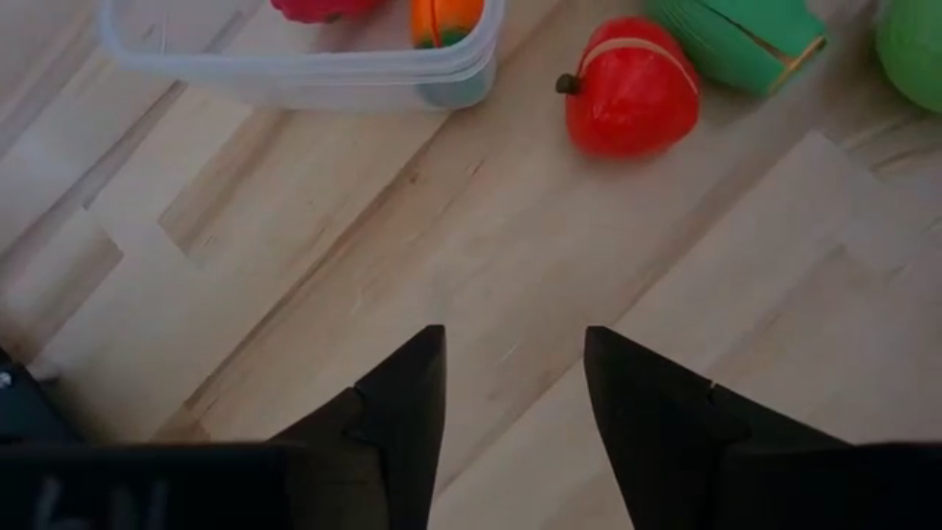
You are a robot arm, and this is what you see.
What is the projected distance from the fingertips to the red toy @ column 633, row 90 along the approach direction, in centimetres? About 11.6 cm.
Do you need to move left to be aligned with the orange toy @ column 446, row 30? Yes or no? Yes
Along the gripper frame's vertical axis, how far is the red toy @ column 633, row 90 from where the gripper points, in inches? The up/down move of the end effector in its own frame that lines it up with the red toy @ column 633, row 90 is 2.3 in up.
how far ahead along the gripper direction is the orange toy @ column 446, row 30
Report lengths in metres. About 0.154 m, forward only.
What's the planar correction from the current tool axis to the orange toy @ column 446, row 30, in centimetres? The gripper should go 2.4 cm to the left and 8.5 cm up.
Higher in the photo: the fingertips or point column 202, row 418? In the photo, the fingertips appear higher than point column 202, row 418.
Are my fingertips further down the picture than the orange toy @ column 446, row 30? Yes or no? Yes.
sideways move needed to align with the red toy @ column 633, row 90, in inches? That's 2.2 in to the right.
